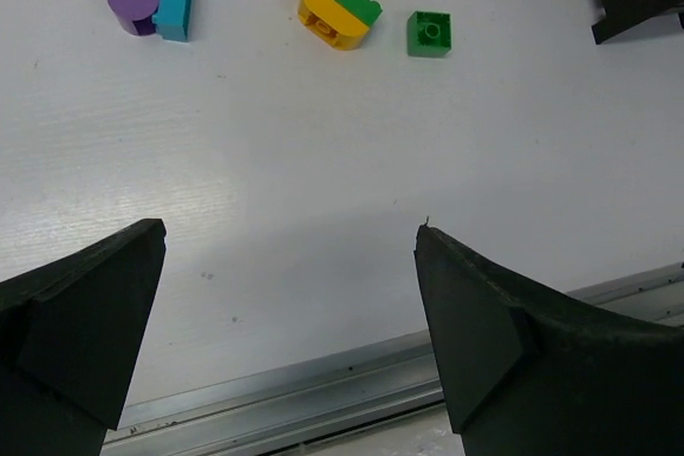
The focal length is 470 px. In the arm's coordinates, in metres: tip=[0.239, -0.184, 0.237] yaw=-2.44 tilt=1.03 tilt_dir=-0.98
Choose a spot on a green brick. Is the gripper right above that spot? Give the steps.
Green brick: at (430, 36)
Spot straight below the gripper: (248, 239)
Error right in the picture ≈ 0.145 m
Error up in the picture ≈ 0.170 m
Picture right, in the arm's axes = (cos(yaw), sin(yaw)) = (cos(-2.44), sin(-2.44)) = (-0.764, -0.645)
Picture up, in the arm's axes = (-sin(yaw), cos(yaw)) = (0.645, -0.764)
Move = error right × picture right + error up × picture up = 0.145 × (-0.764, -0.645) + 0.170 × (0.645, -0.764) = (-0.001, -0.223) m
Goal = tip + move = (0.239, -0.184) + (-0.001, -0.223) = (0.238, -0.407) m
Length of the move = √((-0.001)² + (-0.223)²) = 0.223 m
Lined up (within 0.02 m)? 0.223 ≥ 0.02, so no
